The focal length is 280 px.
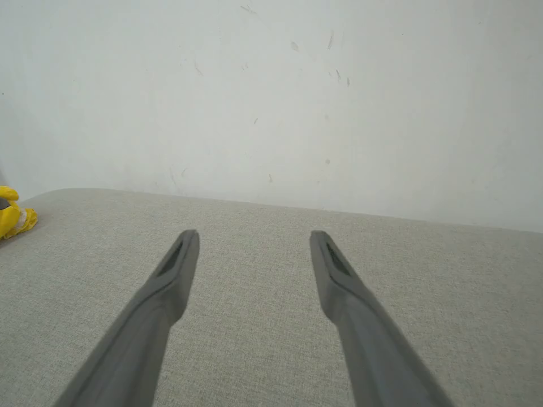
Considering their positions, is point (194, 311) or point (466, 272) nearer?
point (194, 311)

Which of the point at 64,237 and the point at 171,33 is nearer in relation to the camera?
the point at 64,237

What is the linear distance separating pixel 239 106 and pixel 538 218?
614 mm

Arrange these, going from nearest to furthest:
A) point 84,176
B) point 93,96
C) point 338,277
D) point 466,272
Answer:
1. point 338,277
2. point 466,272
3. point 93,96
4. point 84,176

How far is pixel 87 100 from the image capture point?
0.673 meters

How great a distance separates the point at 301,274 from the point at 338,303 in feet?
0.793

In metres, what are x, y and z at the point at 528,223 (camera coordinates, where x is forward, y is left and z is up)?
(0.537, -0.485, -0.037)

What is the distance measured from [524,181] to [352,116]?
0.326m

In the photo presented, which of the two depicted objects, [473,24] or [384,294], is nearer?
[384,294]

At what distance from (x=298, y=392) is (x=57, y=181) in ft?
3.162

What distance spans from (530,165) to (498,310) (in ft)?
1.183

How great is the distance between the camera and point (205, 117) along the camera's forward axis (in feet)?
2.007

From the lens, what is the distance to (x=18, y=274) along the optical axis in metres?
0.322

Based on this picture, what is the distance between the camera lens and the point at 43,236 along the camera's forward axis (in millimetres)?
404

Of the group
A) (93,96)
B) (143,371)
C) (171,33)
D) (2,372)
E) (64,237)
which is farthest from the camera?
(93,96)

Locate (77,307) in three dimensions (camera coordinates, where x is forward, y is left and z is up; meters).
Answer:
(0.275, 0.201, -0.108)

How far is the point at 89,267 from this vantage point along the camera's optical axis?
1.076 ft

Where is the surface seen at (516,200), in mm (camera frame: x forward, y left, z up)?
(525, -452, 5)

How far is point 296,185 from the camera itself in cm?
63.2

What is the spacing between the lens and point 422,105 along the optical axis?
1.622 ft

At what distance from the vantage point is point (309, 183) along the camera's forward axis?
2.035 feet

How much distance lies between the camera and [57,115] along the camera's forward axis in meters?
0.719

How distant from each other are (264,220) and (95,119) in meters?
0.567
